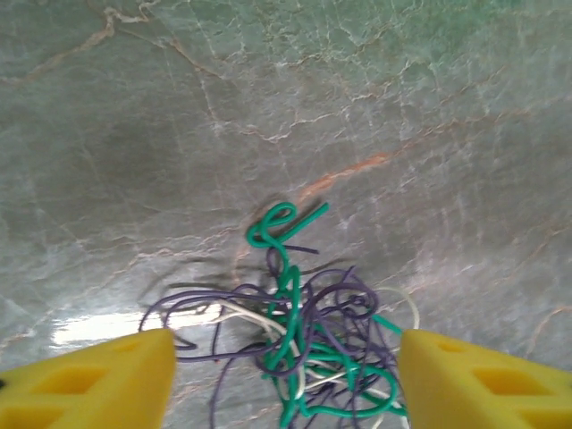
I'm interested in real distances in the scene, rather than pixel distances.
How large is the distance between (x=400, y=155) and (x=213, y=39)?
108mm

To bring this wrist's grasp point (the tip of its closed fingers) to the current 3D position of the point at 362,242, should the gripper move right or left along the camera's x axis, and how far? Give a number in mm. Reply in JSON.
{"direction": "right", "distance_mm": 41}

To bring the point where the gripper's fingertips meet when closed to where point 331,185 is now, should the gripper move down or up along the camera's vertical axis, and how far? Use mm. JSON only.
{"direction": "up", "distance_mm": 49}

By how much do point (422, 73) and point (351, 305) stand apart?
0.127m

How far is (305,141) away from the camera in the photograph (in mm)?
163

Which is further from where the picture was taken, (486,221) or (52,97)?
(486,221)

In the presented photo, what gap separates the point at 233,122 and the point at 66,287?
0.093m

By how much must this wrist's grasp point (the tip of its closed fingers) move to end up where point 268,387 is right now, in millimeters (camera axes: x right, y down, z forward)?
(-8, 53, 85)

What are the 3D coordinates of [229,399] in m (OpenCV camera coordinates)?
(-0.026, 0.090, 0.171)

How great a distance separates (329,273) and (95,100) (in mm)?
129

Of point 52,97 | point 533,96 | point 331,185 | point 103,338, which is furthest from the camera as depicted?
point 533,96

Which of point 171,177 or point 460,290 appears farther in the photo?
point 460,290

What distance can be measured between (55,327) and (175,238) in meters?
0.057

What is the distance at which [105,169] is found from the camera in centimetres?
13.4

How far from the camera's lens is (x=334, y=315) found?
0.186m

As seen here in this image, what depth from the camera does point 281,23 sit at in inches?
5.88

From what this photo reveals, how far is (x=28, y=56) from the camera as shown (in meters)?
0.119

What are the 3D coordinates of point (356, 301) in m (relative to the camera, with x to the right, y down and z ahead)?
(0.040, 0.046, 0.188)

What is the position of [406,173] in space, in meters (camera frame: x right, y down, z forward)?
(0.067, -0.022, 0.189)

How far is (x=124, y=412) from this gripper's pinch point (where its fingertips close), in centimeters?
4.1

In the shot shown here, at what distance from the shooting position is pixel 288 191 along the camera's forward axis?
0.538ft

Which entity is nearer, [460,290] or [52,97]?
[52,97]

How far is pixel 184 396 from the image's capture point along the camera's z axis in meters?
0.162

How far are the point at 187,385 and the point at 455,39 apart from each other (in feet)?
0.725

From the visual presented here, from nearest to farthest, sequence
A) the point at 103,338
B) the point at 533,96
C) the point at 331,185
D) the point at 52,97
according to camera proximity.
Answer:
the point at 52,97, the point at 103,338, the point at 331,185, the point at 533,96

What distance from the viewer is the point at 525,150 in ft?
0.727

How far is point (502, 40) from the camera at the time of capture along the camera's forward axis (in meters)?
0.199
